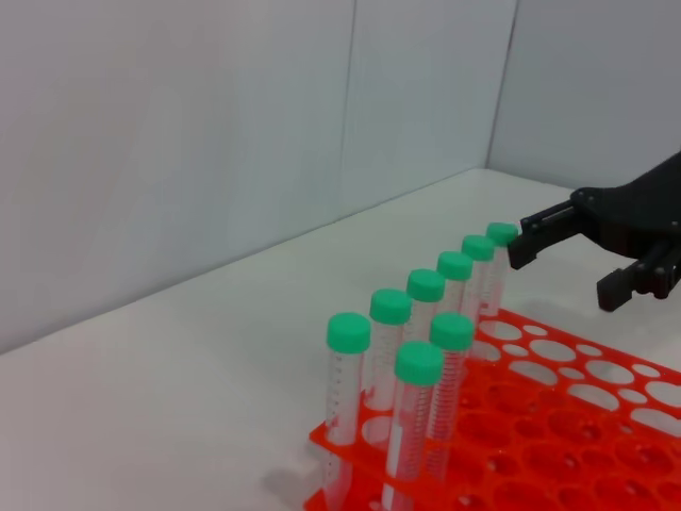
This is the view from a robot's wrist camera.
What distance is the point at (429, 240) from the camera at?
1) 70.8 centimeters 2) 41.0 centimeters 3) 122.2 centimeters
1
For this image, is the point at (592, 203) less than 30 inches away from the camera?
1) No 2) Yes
2
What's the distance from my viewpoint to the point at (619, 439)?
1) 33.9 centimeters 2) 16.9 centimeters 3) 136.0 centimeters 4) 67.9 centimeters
1
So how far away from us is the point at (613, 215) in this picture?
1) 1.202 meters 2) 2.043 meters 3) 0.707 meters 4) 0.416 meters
4
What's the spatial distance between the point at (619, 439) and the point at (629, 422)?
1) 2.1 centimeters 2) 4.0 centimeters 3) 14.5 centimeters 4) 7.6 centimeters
1
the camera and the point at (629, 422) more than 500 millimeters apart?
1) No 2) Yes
1
